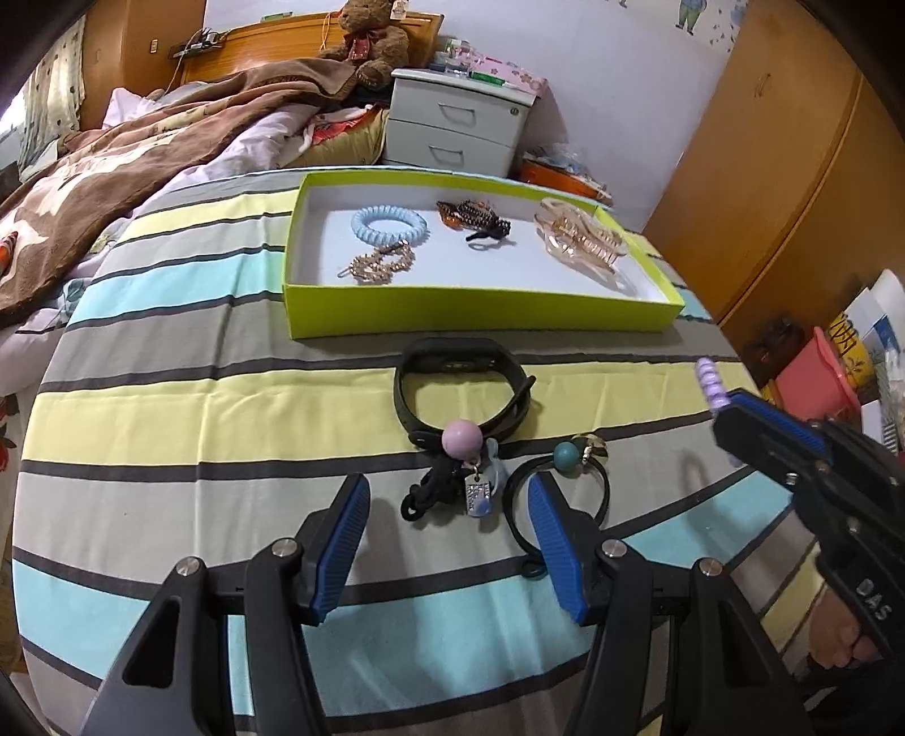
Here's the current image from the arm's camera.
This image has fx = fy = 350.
The camera sees the grey nightstand seen at (458,121) at a depth of 75 cm.
Looking at the pink ball seen at (462,439) and the black wristband seen at (462,391), what sits nearer the lens is the pink ball.
From the camera's viewpoint, the farther of the striped cloth seen at (226,409) and the gold hair clip seen at (380,264) is the gold hair clip.
Between the brown-black scrunchie seen at (475,217) and the lime-green tray seen at (481,308), the object deeper in the scene is the brown-black scrunchie.
